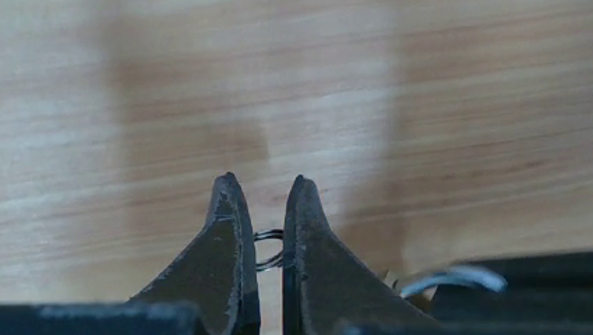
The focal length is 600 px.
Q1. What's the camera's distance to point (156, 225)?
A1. Approx. 16.7 cm.

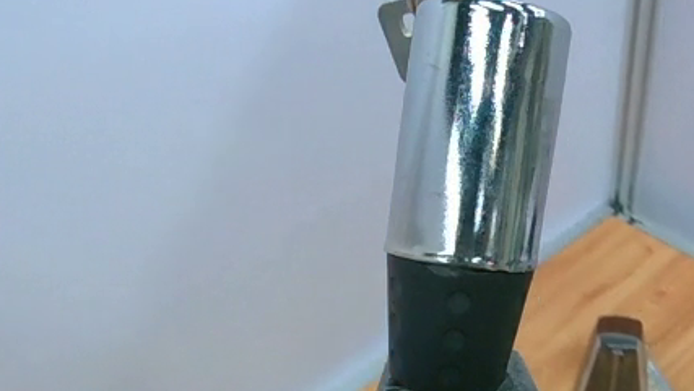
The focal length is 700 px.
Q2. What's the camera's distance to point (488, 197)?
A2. Approx. 10.3 cm.

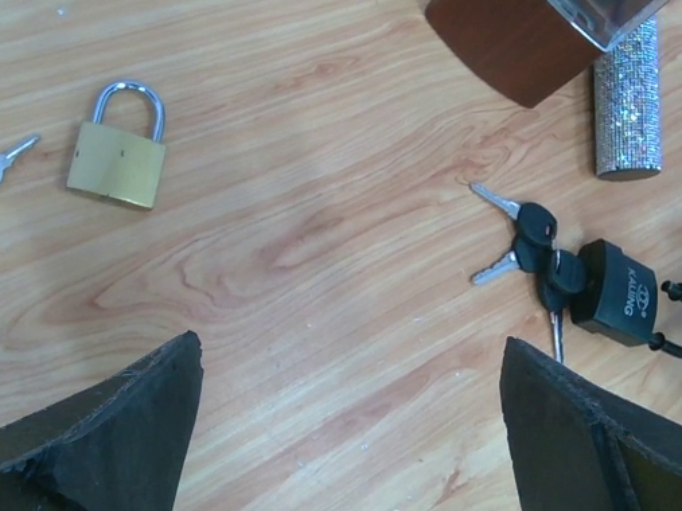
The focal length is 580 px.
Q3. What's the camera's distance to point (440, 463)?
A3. Approx. 31.9 cm.

